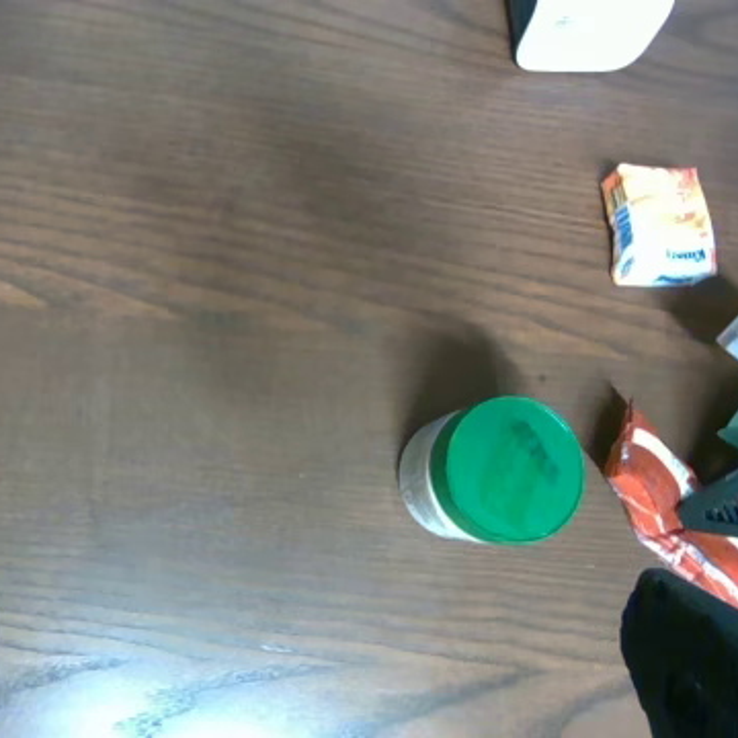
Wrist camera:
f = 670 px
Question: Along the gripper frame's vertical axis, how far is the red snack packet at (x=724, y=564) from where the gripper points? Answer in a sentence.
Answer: You'd move 194 millimeters down.

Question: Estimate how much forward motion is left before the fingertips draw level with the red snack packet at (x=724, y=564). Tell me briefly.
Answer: Close to 220 millimeters.

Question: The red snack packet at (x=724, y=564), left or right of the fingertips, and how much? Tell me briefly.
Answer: Something like 240 millimeters right.

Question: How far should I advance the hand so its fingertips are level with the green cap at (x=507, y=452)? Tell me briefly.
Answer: About 175 millimeters.

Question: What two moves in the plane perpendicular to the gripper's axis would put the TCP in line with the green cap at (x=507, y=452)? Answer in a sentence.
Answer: Move 89 millimeters right and 88 millimeters down.

